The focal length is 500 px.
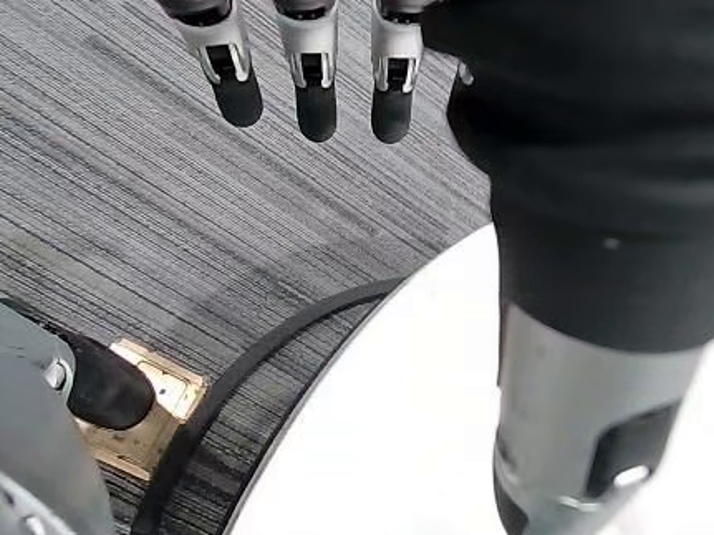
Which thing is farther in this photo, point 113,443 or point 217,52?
point 113,443

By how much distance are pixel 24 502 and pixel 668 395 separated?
5.15 inches

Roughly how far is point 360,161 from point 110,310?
35.5 centimetres

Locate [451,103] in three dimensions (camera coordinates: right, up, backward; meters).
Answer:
(0.013, 0.023, -0.068)

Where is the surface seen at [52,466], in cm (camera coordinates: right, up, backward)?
(-7.7, -5.0, -13.2)

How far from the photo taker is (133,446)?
0.523 metres

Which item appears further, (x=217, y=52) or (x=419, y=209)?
(x=419, y=209)

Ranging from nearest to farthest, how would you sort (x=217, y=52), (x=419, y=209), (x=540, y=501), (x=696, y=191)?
(x=696, y=191)
(x=540, y=501)
(x=217, y=52)
(x=419, y=209)

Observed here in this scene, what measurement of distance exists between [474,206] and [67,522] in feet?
2.196

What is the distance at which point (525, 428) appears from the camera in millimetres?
77

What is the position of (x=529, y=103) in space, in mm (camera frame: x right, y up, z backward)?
(18, 18, -53)

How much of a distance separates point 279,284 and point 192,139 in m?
0.206

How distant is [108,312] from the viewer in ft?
1.805

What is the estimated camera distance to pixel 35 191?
55.2 centimetres

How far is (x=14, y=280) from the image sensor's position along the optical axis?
1.734 ft

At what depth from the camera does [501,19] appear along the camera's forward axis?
49 millimetres

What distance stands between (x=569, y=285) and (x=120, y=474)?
564mm

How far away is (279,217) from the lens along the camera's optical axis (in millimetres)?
628

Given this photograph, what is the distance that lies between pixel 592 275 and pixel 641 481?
0.151ft

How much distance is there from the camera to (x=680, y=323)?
5.9 centimetres

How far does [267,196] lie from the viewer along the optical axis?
0.630 metres

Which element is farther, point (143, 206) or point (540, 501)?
point (143, 206)

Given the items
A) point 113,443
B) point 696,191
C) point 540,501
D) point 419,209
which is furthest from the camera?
point 419,209
